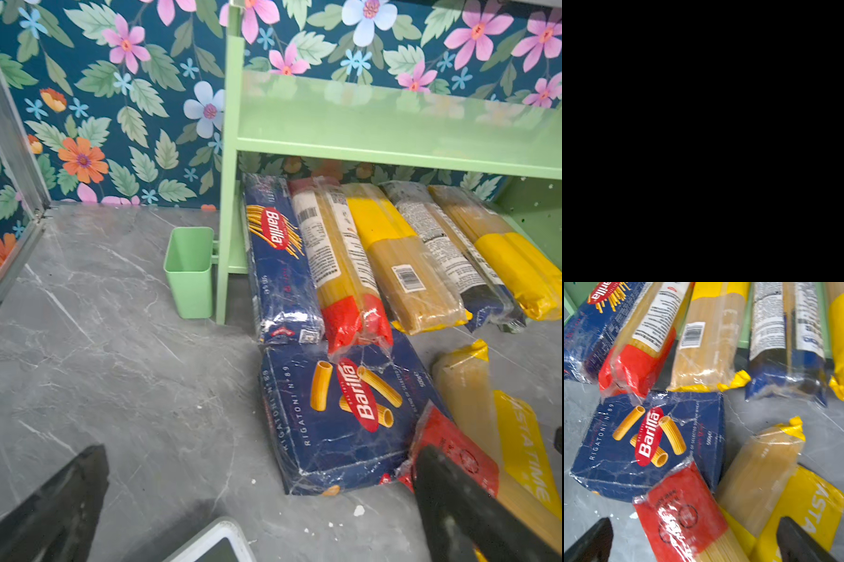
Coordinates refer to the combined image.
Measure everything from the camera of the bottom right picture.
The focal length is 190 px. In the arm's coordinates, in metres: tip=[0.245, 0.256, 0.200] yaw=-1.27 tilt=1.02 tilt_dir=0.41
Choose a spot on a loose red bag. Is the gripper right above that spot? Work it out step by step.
Loose red bag: pixel (683, 518)
Going straight down, the gripper lands at: (710, 532)
Offset right in the picture ≈ -0.027 m
Offset up in the picture ≈ 0.011 m
Picture right, in the arm's axes = (cos(yaw), sin(yaw)) = (cos(-1.27), sin(-1.27)) = (0.296, -0.955)
Picture up, in the arm's axes = (-sin(yaw), cos(yaw)) = (0.955, 0.296)
Move = offset right * picture right + offset up * picture up = -0.027 * (0.296, -0.955) + 0.011 * (0.955, 0.296) = (0.003, 0.029) m
Goal = tip + move = (0.245, 0.256) + (0.003, 0.029) = (0.248, 0.285) m
Length of the move = sqrt(0.003^2 + 0.029^2) = 0.029 m
Lined up (within 0.02 m)? 0.029 >= 0.02, so no
